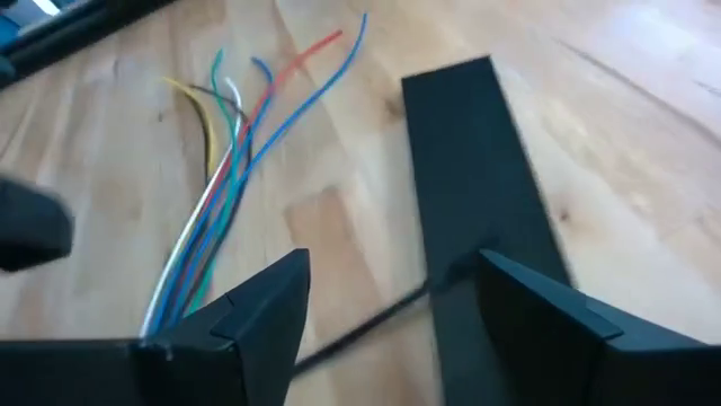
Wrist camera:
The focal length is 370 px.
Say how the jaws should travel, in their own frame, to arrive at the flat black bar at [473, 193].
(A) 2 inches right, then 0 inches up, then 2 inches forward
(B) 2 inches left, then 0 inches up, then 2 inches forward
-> A
